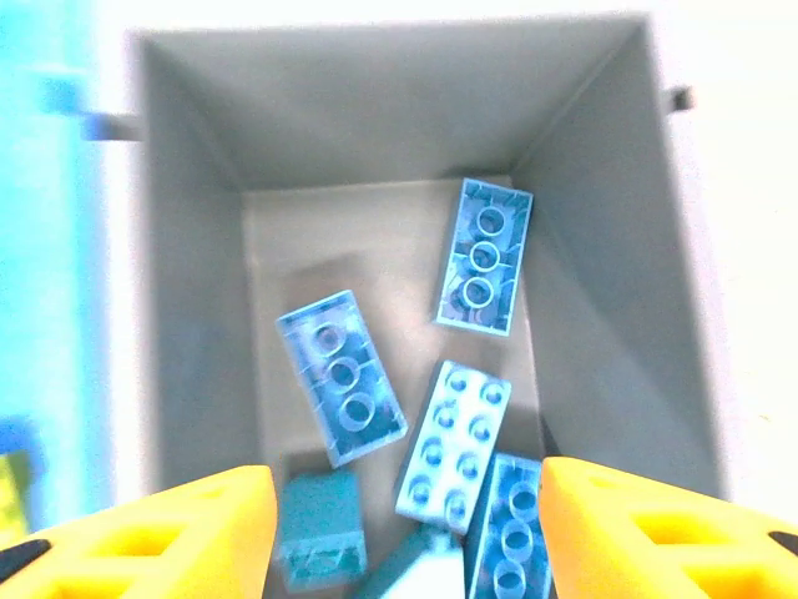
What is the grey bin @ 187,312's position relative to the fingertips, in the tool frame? 0.061 m to the left; 0.010 m up; 0.054 m forward
